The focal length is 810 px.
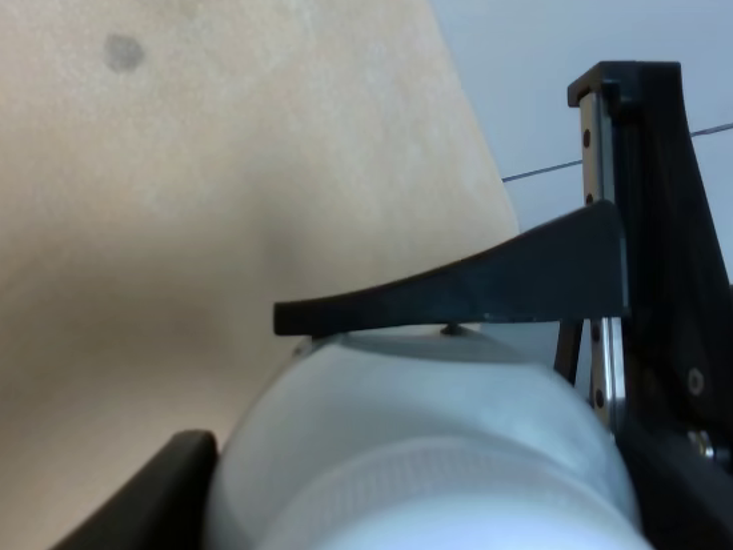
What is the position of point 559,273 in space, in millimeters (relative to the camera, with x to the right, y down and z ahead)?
(35, 0, 148)

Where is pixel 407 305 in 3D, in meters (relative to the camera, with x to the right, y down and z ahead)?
(0.007, 0.005, 0.143)

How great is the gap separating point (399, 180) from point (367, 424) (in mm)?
294

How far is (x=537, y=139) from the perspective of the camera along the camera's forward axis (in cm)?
48.3

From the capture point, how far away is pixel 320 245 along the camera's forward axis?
0.344 m

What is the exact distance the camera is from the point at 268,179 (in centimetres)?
32.7

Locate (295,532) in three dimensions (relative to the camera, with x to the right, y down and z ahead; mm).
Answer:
(-8, 28, 89)

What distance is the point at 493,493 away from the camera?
0.086 m

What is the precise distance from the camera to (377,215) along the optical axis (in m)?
0.377

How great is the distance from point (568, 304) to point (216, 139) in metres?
0.197

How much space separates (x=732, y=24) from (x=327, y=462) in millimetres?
400

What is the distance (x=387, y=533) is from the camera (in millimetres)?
83

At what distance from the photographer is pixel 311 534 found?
0.087 metres

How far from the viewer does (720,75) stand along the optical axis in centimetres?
43.3

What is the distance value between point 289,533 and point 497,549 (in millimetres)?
23

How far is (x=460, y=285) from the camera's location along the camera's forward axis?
0.475 feet
